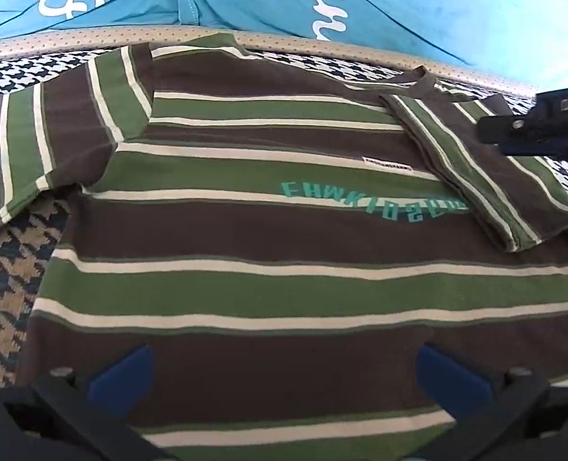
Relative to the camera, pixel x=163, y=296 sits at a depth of 7.5 inches.
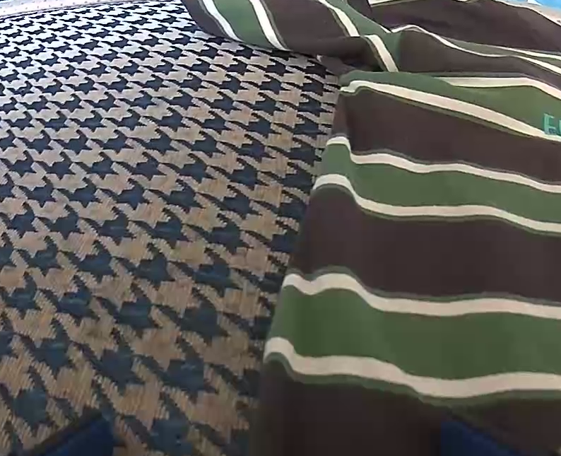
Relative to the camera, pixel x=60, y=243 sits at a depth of 8.3 inches.
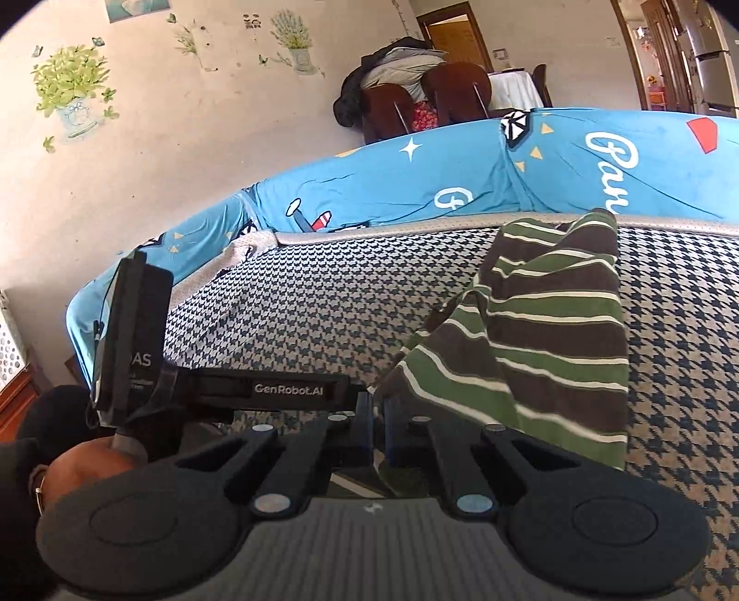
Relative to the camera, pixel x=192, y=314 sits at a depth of 24.7 inches.
